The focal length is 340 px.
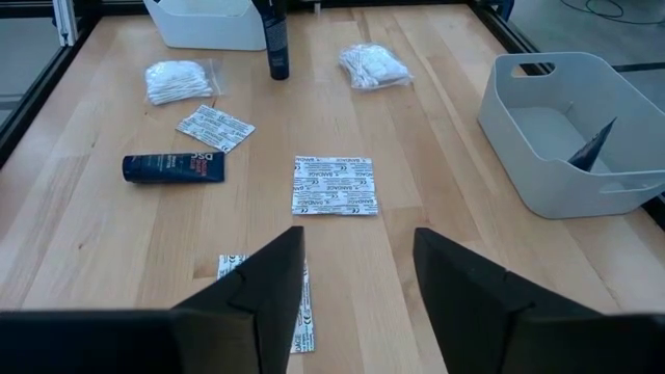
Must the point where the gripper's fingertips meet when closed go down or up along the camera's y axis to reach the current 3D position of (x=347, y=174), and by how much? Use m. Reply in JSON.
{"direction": "up", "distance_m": 0.033}

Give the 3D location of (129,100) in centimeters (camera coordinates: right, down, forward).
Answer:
(-28.0, -12.0, 46.9)

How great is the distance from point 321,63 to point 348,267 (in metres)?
0.349

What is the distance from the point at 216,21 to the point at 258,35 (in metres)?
0.065

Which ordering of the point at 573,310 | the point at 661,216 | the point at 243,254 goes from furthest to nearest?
the point at 661,216, the point at 243,254, the point at 573,310

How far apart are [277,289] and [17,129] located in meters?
0.530

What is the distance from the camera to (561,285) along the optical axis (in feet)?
1.009

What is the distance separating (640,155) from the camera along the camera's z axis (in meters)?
0.362

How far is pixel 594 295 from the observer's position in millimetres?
302

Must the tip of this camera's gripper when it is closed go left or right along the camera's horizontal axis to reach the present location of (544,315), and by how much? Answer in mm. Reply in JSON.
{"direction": "right", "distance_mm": 26}

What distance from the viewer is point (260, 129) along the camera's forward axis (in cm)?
43.5

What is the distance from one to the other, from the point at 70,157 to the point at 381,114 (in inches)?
15.30

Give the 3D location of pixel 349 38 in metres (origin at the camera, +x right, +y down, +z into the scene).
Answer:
(0.034, -0.256, 0.584)

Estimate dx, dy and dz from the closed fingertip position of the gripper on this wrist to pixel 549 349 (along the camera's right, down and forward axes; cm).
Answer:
(2.3, 0.6, -5.8)

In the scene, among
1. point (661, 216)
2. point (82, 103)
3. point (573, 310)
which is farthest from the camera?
point (82, 103)

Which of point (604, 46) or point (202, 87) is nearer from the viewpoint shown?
point (202, 87)

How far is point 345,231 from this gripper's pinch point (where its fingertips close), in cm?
23.3

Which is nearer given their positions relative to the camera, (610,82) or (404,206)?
(404,206)

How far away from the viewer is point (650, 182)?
1.015 feet

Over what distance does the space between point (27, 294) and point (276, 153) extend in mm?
268

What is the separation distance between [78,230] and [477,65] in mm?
581

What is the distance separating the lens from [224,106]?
18.20 inches

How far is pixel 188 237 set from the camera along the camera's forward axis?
333 millimetres

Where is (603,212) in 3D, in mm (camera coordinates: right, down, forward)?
(285, 27, 349)

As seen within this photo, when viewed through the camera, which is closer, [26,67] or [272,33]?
[272,33]

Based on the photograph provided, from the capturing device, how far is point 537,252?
0.329 meters

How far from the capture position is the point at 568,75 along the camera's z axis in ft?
1.408
